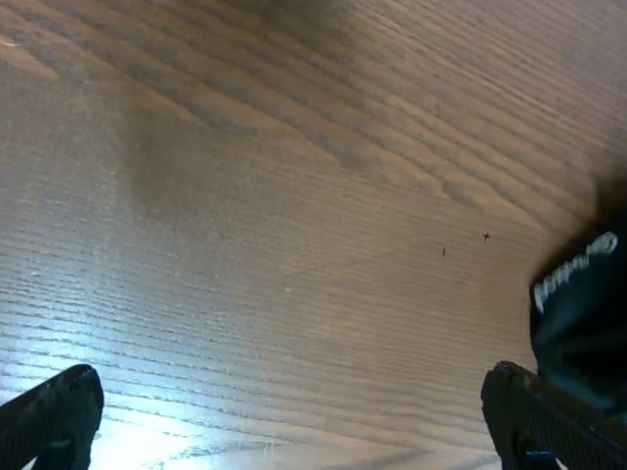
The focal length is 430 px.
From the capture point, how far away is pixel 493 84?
30.9cm

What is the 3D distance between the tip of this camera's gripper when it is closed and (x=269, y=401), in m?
0.186

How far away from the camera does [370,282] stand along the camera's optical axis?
11.21 inches

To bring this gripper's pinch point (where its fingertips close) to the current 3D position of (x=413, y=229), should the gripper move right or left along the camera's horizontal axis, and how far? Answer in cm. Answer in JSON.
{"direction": "right", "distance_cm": 7.3}

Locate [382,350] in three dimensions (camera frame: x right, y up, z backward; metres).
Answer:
(0.047, -0.079, -0.292)

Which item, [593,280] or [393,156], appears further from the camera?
[593,280]

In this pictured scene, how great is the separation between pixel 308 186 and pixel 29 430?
21.0 cm

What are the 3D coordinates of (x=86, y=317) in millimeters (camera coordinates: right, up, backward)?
(-123, -45, -223)

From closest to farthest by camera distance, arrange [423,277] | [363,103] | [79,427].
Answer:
[79,427] < [363,103] < [423,277]

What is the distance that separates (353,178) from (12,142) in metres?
0.190

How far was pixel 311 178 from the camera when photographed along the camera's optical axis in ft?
0.866

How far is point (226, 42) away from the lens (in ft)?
0.784

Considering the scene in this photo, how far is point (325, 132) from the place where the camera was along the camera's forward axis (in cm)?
26.5

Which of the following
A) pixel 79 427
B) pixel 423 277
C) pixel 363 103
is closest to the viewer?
pixel 79 427

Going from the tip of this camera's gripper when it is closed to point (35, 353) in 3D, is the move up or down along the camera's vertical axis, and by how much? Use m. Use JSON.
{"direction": "down", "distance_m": 0.028}

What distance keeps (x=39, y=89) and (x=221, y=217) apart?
113mm

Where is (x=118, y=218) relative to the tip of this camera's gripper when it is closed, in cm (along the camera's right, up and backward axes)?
(-10.1, 4.3, -13.0)

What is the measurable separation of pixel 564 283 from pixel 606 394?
0.077 metres

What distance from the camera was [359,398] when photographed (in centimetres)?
28.9

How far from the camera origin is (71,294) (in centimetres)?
21.9

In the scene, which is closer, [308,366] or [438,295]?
[308,366]

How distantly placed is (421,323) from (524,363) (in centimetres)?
10.7

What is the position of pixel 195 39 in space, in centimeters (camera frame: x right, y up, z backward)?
(-6.6, 10.9, -23.3)

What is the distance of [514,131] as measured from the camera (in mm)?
319

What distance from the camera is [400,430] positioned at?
30.3cm

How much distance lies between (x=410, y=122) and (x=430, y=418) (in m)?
0.212

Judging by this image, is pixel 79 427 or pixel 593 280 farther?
pixel 593 280
